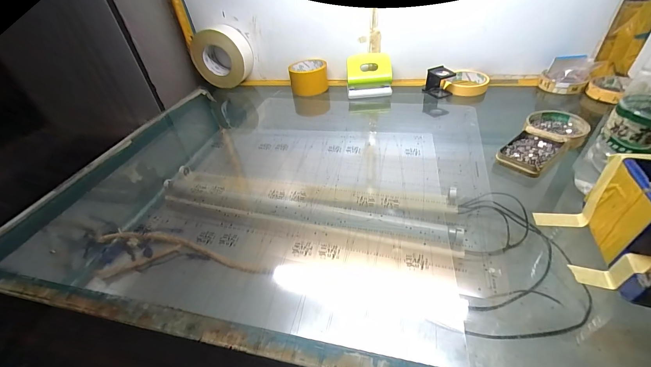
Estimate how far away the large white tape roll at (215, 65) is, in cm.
72.8
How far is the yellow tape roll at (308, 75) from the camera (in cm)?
69.9
